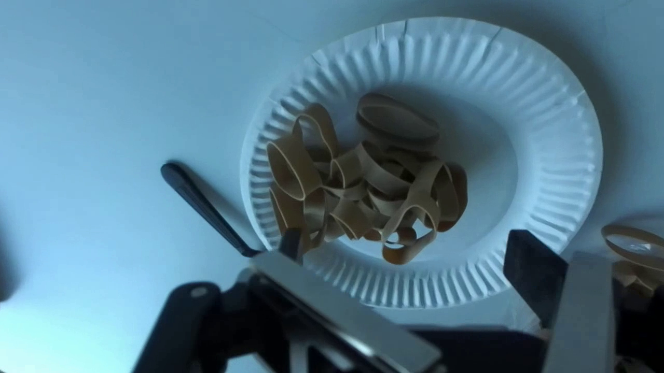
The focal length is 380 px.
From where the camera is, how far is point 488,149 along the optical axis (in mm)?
233

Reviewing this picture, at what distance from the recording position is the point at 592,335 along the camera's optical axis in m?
0.08

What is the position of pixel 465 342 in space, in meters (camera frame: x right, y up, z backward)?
(0.031, -0.036, -0.090)

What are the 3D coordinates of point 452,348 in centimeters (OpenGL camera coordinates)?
(2.7, -3.6, -8.6)

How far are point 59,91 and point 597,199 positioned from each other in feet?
1.15

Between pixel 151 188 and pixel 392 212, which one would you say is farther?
pixel 151 188

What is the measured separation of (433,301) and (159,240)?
0.23m

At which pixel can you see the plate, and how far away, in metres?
[566, 171], 0.229 metres

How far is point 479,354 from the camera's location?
0.280 feet

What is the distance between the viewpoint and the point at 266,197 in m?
0.26

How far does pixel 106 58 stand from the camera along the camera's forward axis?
0.22 metres

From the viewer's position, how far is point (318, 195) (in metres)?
0.23

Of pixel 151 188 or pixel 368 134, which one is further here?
pixel 151 188

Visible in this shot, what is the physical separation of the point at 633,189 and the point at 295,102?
0.722 feet

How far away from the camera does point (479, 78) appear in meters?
0.20

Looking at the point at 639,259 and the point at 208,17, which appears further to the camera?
the point at 639,259

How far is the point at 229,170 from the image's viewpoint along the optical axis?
0.854 ft

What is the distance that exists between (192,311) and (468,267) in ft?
0.81
